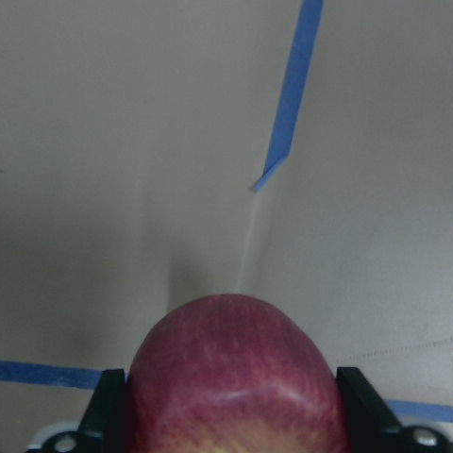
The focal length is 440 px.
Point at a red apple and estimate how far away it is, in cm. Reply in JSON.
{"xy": [228, 377], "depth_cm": 12.5}
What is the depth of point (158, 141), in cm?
18.7
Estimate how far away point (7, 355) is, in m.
0.194
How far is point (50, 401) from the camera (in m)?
0.201
